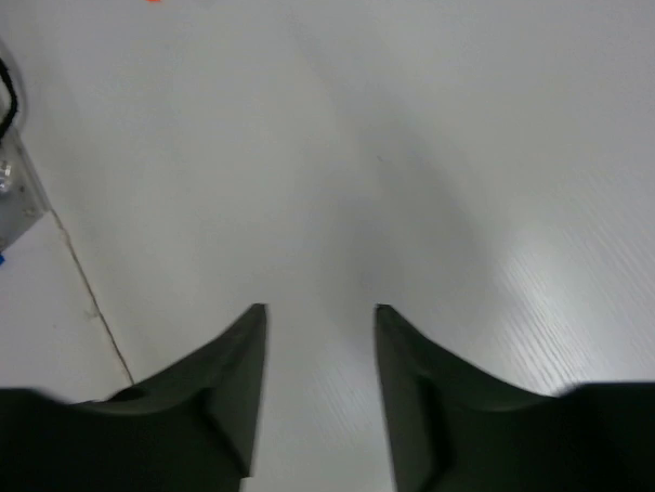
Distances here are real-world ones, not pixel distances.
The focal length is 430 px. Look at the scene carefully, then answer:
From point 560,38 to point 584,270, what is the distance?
16.5 centimetres

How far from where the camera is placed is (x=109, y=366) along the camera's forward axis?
0.421 metres

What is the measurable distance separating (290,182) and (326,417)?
0.199 metres

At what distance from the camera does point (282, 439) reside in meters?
0.362

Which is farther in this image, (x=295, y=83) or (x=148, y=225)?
(x=148, y=225)

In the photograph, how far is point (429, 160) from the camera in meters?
0.329

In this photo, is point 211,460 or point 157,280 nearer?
point 211,460

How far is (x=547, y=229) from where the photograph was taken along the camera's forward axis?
0.986 ft

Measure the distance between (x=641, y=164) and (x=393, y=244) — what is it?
0.176 m

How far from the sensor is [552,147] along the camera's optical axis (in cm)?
30.1

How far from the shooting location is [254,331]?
0.124 meters

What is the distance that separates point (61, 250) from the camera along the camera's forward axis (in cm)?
44.5

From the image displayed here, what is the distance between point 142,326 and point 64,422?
409 mm

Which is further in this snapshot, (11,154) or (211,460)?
(11,154)

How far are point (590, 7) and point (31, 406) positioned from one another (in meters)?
0.378

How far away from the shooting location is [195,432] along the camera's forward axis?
0.068 metres

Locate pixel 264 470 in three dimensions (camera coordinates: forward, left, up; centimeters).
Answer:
(36.7, 5.5, -19.6)

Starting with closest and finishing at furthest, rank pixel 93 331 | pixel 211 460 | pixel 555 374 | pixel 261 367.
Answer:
pixel 211 460
pixel 261 367
pixel 555 374
pixel 93 331

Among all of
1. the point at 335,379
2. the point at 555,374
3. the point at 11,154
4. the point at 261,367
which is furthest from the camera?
the point at 11,154

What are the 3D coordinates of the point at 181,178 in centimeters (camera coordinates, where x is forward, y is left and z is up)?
(40.3, 13.8, 6.4)

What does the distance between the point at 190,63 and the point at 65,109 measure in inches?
6.35

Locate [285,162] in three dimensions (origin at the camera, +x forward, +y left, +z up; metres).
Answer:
(0.368, 0.036, 0.072)

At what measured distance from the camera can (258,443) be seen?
0.369m
